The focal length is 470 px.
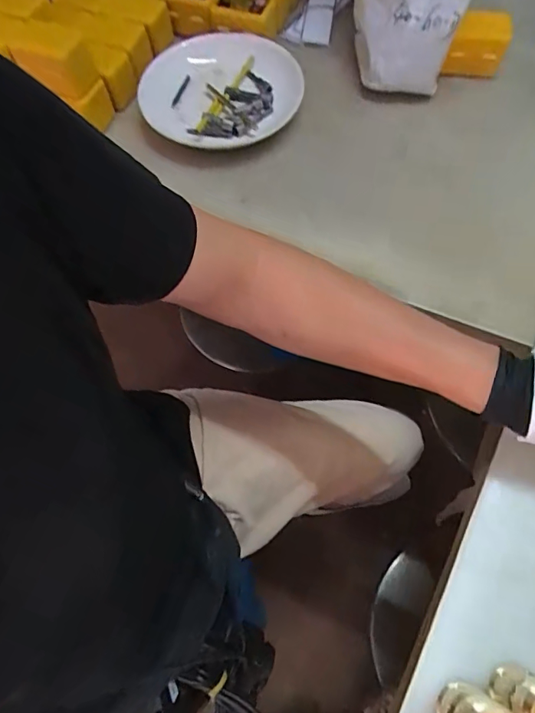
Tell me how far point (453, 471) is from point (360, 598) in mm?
357

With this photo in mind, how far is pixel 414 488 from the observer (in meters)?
1.10

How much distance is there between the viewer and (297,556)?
1103 millimetres

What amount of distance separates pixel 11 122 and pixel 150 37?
436mm

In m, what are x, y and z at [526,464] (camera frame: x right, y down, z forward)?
(0.222, 0.093, 0.403)

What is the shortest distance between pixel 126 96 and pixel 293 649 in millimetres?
1115

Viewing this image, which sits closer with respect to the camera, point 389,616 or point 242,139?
point 242,139

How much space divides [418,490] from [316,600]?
34.6 cm

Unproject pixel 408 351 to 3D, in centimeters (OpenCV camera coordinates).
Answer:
(11.5, -0.4, 38.3)

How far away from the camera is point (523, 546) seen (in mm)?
403

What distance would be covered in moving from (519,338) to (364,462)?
0.24 m

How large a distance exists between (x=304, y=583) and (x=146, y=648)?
0.77 m

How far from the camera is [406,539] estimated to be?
1.08 metres

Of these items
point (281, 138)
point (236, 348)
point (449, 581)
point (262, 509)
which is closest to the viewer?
point (449, 581)

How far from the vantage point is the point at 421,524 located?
42.78 inches

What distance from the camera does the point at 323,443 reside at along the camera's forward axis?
603mm

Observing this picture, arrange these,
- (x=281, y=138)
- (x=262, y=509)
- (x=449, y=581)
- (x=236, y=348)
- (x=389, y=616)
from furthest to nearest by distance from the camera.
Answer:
(x=236, y=348) > (x=389, y=616) > (x=262, y=509) > (x=281, y=138) > (x=449, y=581)

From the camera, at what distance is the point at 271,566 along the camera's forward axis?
1.10 meters

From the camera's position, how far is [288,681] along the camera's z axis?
40.92 inches

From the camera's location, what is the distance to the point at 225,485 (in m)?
0.56

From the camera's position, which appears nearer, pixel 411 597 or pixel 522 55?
pixel 522 55

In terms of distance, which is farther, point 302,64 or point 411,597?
point 411,597

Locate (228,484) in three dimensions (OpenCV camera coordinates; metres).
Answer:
(-0.047, 0.153, 0.563)
